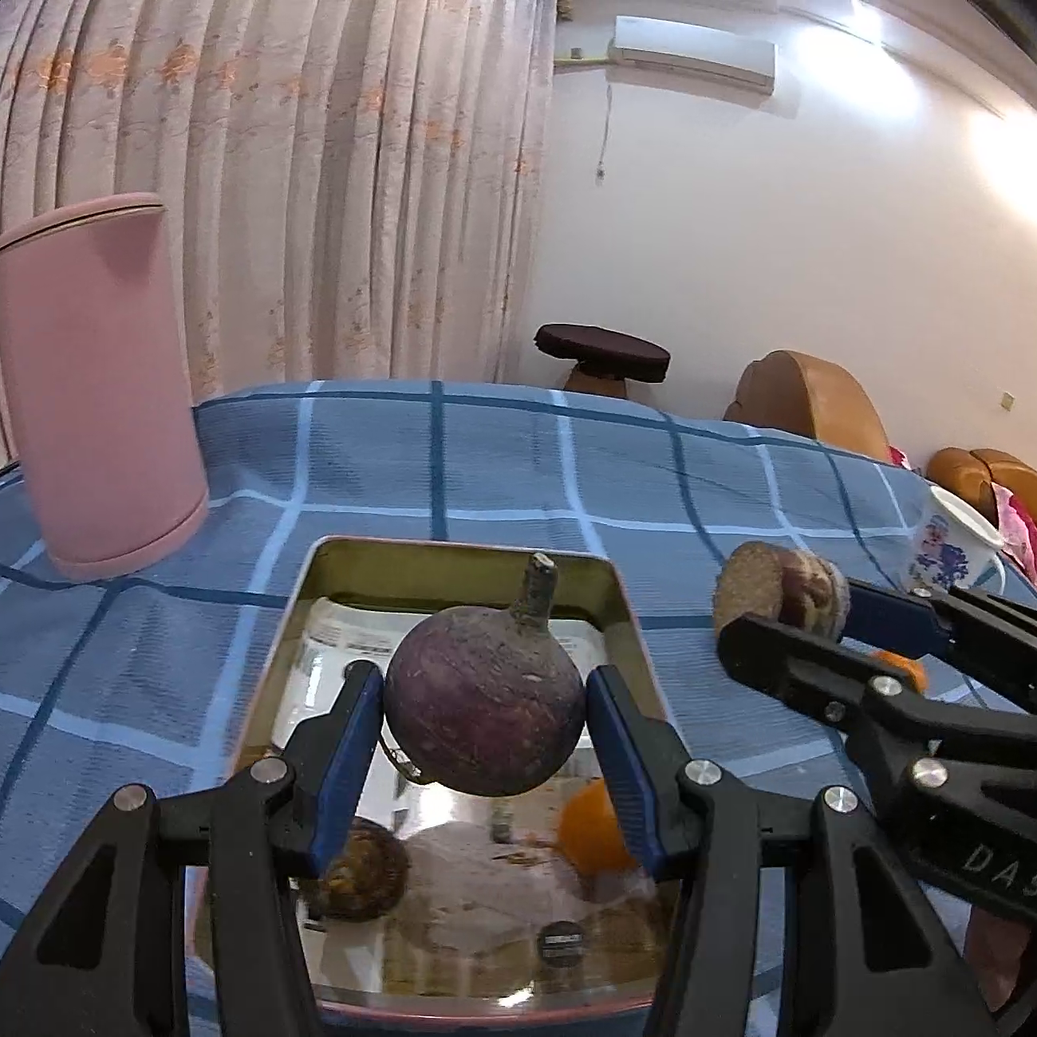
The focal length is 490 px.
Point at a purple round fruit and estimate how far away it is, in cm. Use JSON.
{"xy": [483, 696], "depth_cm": 10.1}
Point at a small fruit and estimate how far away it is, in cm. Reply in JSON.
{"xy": [589, 837], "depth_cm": 14.2}
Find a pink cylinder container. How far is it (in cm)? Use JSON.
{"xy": [128, 459], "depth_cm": 23.3}
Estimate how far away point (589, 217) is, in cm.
206.3
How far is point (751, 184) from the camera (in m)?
1.659
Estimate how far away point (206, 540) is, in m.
0.290
